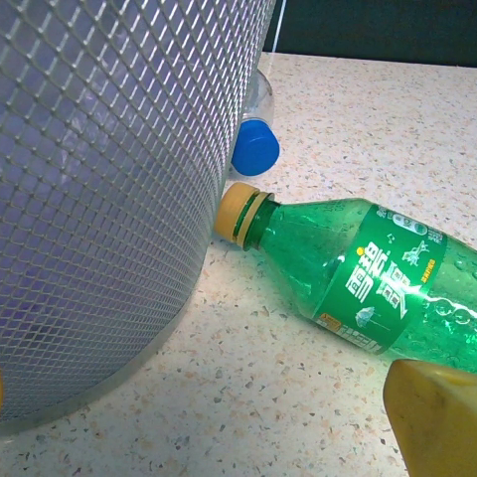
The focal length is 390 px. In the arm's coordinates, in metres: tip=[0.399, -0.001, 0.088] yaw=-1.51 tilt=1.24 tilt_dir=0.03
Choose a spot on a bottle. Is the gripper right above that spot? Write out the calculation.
Bottle: at (379, 277)
Going straight down, the gripper lands at: (174, 464)
Gap right in the picture ≈ 0.075 m
Gap up in the picture ≈ 0.055 m
Picture right, in the arm's axes = (cos(yaw), sin(yaw)) = (cos(-1.51), sin(-1.51)) = (0.061, -0.998)
Picture up, in the arm's axes = (-sin(yaw), cos(yaw)) = (0.998, 0.061)
Move = gap right × picture right + gap up × picture up = 0.075 × (0.061, -0.998) + 0.055 × (0.998, 0.061) = (0.059, -0.071) m
Target = tip + move = (0.399, -0.001) + (0.059, -0.071) = (0.458, -0.072) m
Distance to move = √(0.059² + (-0.071)²) = 0.092 m
Lined up (within 0.02 m)? 0.092 ≥ 0.02, so no
